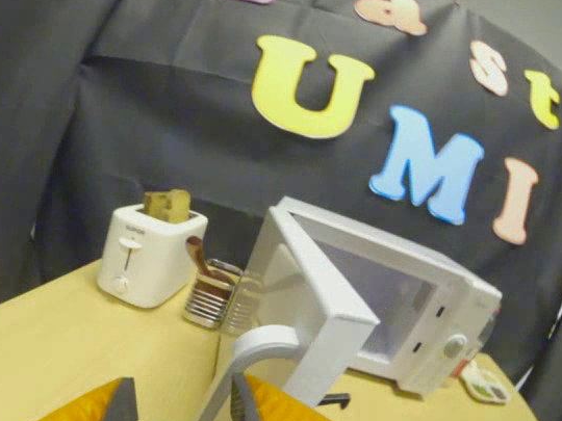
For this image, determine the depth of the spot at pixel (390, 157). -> It's about 995 mm away.
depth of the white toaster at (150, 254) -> About 511 mm from the camera.
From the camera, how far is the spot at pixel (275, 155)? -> I'd estimate 954 mm.
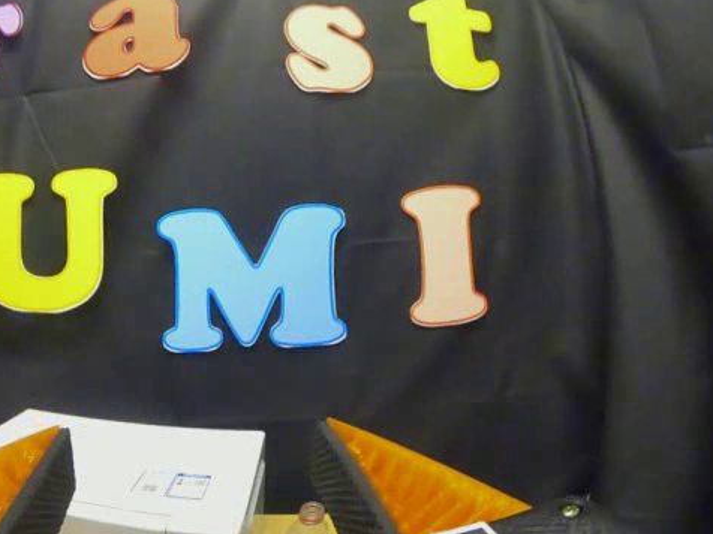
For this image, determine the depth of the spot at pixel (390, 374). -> It's about 855 mm away.
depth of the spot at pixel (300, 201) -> About 839 mm from the camera.
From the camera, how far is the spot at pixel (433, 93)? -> I'd estimate 917 mm.
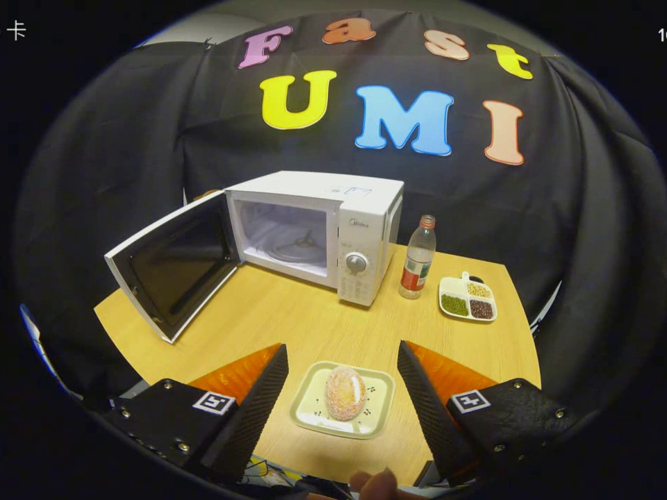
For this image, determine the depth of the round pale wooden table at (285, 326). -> It's about 413 mm away.
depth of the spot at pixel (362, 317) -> About 442 mm from the camera.
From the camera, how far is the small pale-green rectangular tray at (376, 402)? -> I'd estimate 259 mm.
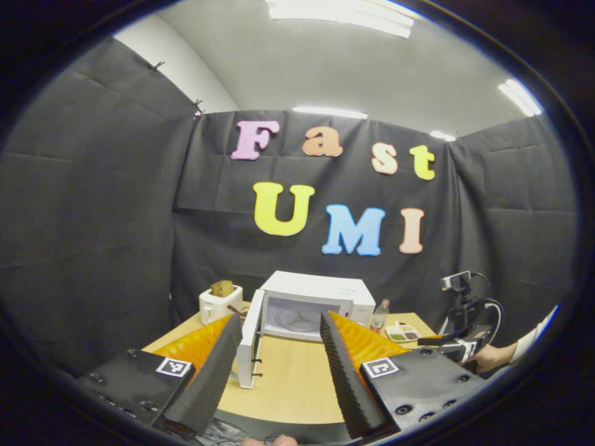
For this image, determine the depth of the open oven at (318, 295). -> It's about 695 mm away.
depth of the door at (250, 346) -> About 352 mm from the camera.
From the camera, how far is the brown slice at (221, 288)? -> I'd estimate 785 mm.
